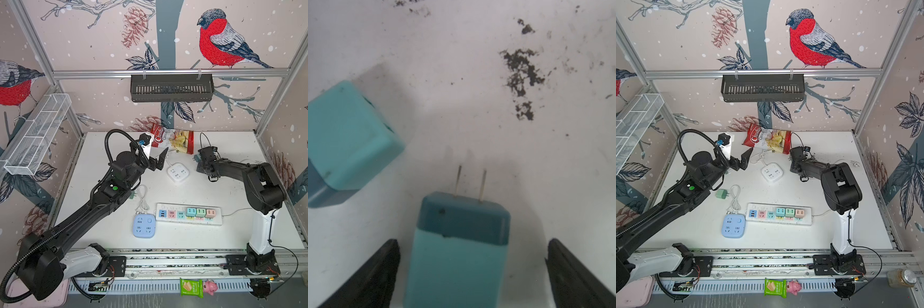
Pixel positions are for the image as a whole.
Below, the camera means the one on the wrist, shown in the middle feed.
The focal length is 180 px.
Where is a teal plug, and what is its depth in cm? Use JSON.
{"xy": [459, 251], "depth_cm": 7.4}
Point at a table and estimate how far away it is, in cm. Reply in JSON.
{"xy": [606, 182], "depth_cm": 10.8}
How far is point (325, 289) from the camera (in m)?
0.09
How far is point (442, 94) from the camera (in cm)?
11.3
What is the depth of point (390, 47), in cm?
11.7
